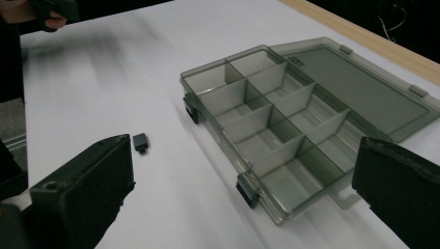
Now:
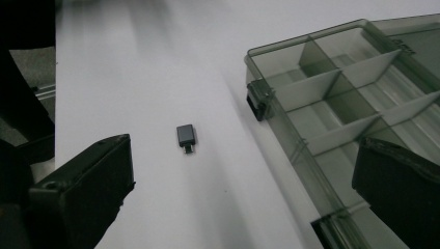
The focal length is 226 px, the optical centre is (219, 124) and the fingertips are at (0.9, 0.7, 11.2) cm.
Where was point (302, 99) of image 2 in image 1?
[227, 104]
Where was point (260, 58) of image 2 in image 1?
[191, 79]
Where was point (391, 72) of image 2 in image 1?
[288, 77]
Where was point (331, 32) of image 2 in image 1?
[242, 56]
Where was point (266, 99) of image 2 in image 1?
[195, 104]
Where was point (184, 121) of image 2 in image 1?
[139, 131]
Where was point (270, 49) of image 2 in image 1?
[197, 71]
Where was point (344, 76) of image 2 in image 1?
[249, 83]
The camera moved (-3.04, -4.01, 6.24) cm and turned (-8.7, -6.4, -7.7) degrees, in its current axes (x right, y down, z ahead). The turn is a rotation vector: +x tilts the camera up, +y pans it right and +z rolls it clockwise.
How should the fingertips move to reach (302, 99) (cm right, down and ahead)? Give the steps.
In image 1: (227, 104)
Lens distortion: small
Without the rotation = (227, 104) rotated by (8.7, 6.4, 7.7) degrees = (258, 71)
Disparity in x = 258 − 302 = -44 px
Pixels from centre = 258 − 219 = 39 px
Depth = (focal length × move right − pixels from centre × move ahead) ÷ disparity = (226 × (-3.04) − 39 × 6.24) ÷ (-44) = (-687.04 − 243.36) ÷ (-44) = -930.4 ÷ (-44) = 21.1 cm
Right of the camera = (x − centre x) × depth ÷ focal length = (302 − 219) × 21.1 ÷ 226 = 7.7 cm
Down from the camera = (y − centre y) × depth ÷ focal length = (99 − 124) × 21.1 ÷ 226 = -2.3 cm
Offset = (right, down, depth) − fingertips = (7.7, -2.3, 21.1) − (0.9, 0.7, 11.2) = (6.8, -3.0, 9.9) cm
If I closed now, would that point be between the fingertips? no
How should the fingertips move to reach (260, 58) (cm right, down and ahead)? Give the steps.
In image 1: (191, 79)
Lens distortion: small
Without the rotation = (191, 79) rotated by (8.7, 6.4, 7.7) degrees = (225, 41)
Disparity in x = 225 − 260 = -35 px
Pixels from centre = 225 − 219 = 6 px
Depth = (focal length × move right − pixels from centre × move ahead) ÷ disparity = (226 × (-3.04) − 6 × 6.24) ÷ (-35) = (-687.04 − 37.44) ÷ (-35) = -724.48 ÷ (-35) = 20.7 cm
Right of the camera = (x − centre x) × depth ÷ focal length = (260 − 219) × 20.7 ÷ 226 = 3.8 cm
Down from the camera = (y − centre y) × depth ÷ focal length = (58 − 124) × 20.7 ÷ 226 = -6.0 cm
Offset = (right, down, depth) − fingertips = (3.8, -6.0, 20.7) − (0.9, 0.7, 11.2) = (2.9, -6.7, 9.5) cm
If I closed now, would that point be between the fingertips? no
